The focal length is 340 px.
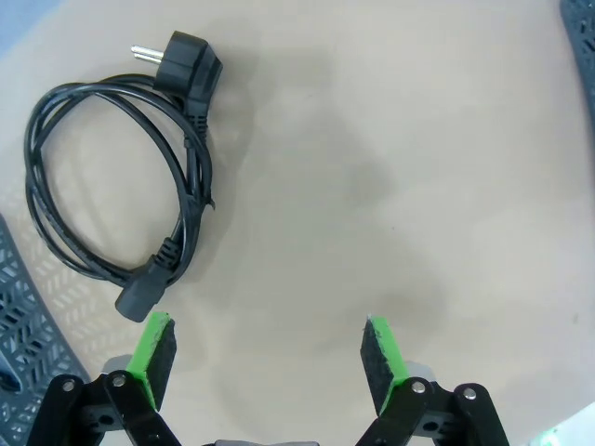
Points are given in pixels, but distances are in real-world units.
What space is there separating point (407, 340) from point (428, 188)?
11.8 centimetres

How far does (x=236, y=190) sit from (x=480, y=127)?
16.4 centimetres

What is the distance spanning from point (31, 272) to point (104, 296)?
86mm

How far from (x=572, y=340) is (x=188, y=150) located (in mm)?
378

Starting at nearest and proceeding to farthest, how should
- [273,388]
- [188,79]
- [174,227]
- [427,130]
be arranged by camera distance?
[188,79] → [427,130] → [174,227] → [273,388]

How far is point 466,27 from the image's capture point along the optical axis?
171 mm

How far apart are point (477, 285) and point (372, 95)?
0.156 meters

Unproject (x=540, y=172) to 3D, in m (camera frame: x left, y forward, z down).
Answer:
(-0.175, 0.198, -0.041)

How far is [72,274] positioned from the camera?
23.5 centimetres

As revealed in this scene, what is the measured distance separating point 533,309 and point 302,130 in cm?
23.7

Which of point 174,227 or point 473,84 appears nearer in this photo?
point 473,84

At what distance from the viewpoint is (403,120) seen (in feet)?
0.634

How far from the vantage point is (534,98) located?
0.182 m

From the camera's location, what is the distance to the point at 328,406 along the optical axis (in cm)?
26.7

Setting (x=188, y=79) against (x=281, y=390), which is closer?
(x=188, y=79)

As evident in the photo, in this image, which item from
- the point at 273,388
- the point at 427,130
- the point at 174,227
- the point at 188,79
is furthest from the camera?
the point at 273,388

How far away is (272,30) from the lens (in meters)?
0.178

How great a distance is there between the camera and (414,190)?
0.207 metres

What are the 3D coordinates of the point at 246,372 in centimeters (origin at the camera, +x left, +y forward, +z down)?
(4.1, 25.6, 11.5)

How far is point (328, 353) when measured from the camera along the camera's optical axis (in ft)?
0.812

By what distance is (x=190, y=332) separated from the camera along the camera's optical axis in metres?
0.246

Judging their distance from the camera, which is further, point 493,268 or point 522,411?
point 522,411

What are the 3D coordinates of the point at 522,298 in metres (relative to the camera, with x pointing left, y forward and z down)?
(-0.183, 0.229, 0.056)
